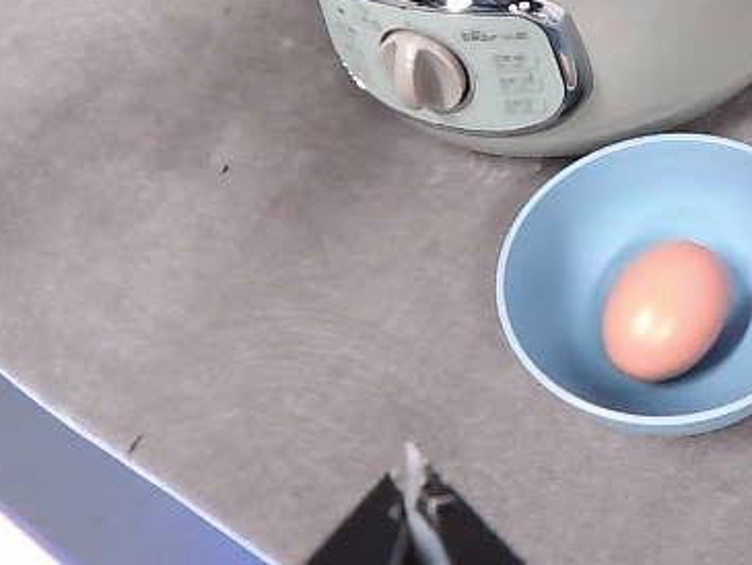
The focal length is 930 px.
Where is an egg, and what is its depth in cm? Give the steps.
Pixel: (670, 302)
Opposite edges: (632, 376), (698, 245)
Size in pixels = √((698 − 632)² + (376 − 245)²) = 147 px
Actual size ≈ 5.6 cm
Depth = focal length × actual size / size in pixels = 930 × 5.6 / 147 = 35.4 cm
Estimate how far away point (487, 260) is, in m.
0.426
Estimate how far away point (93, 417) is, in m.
0.450
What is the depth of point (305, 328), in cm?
43.9
